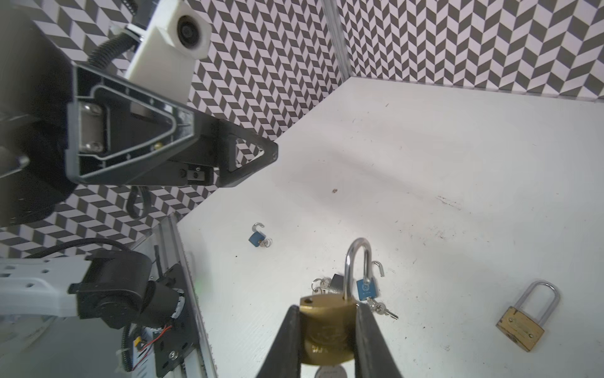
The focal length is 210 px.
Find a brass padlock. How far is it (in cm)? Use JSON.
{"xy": [521, 328], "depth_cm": 20.6}
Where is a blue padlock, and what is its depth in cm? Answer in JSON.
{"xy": [368, 292], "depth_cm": 27.8}
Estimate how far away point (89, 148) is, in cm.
12.5
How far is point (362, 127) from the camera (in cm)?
51.6
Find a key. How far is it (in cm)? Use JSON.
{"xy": [380, 307], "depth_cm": 27.2}
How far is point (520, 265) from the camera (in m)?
0.245
